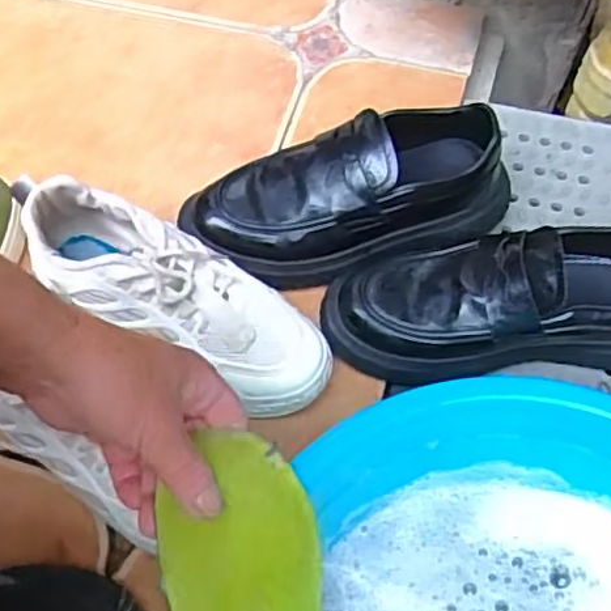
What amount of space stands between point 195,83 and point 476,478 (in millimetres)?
508

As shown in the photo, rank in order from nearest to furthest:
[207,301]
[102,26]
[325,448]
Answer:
[325,448] → [207,301] → [102,26]

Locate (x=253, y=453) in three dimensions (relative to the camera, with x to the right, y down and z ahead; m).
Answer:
(-0.030, 0.083, 0.432)

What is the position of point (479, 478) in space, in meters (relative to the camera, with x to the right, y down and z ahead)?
(0.118, 0.116, 0.522)

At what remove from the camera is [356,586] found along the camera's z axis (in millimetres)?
496

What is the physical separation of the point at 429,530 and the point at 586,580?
0.327 feet

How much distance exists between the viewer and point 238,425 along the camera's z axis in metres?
0.444

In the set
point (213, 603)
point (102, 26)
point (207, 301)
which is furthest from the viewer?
point (102, 26)

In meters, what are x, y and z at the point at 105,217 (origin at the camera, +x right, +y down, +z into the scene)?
(-0.172, -0.076, 0.639)

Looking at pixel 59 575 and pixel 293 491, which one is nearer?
pixel 293 491

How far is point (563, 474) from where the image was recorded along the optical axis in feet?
1.649

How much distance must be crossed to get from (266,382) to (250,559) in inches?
6.90

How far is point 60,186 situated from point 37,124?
0.660 feet

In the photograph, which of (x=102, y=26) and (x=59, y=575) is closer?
(x=59, y=575)

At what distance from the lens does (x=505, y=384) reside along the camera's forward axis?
1.527ft

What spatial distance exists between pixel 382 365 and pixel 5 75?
1.759 ft

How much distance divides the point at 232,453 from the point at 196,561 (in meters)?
0.060

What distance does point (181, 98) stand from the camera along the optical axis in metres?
0.783

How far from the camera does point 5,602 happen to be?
49.7 centimetres

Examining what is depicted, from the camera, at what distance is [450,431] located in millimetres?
478

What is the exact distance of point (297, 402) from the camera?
1.894ft

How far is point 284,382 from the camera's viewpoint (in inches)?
22.37

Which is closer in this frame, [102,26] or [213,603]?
[213,603]
